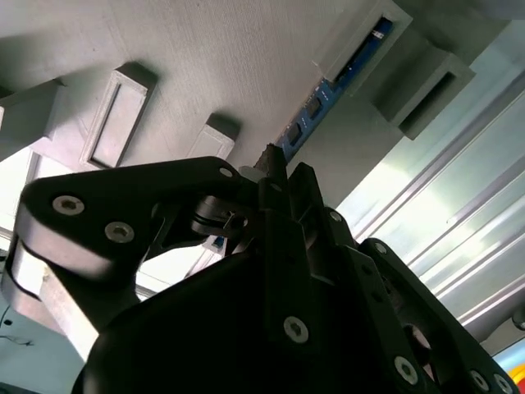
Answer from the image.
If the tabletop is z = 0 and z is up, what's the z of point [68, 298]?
4.6 in
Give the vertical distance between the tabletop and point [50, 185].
3.8 in
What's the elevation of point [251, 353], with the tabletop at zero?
4.9 in
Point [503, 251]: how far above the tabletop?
0.0 in
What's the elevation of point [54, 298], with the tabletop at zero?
4.5 in
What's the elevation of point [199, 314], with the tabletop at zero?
4.7 in
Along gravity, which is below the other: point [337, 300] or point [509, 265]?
Point [509, 265]
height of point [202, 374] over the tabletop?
5.2 in
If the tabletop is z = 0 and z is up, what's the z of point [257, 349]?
4.9 in
